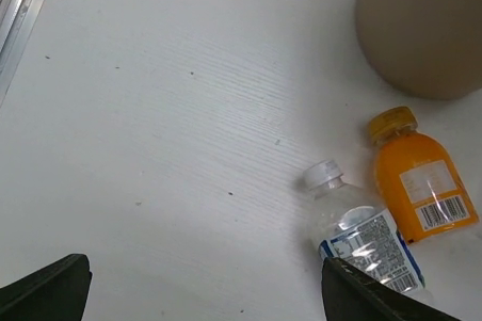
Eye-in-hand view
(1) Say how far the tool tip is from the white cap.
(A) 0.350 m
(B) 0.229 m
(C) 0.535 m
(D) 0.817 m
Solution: B
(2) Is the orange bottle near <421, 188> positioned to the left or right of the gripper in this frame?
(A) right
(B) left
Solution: A
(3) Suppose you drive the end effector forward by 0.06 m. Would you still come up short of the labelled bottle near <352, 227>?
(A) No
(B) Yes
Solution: B
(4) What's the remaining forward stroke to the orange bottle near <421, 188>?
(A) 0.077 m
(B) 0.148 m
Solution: B
